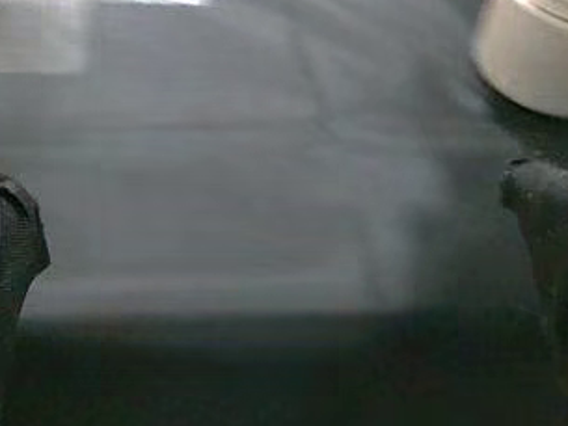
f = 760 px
The range offset of the spot at pixel [49, 12] beyond the spot at pixel [542, 181] is 206 millimetres.
The spot at pixel [239, 306] has a depth from the camera of 221 millimetres.
From the viewpoint of this photo, the spot at pixel [557, 53] is 270 millimetres away.
With the spot at pixel [209, 410] set to zero depth, the spot at pixel [412, 69] sits at 72 millimetres.
From where the picture was taken, the spot at pixel [563, 302] is about 94 millimetres away.
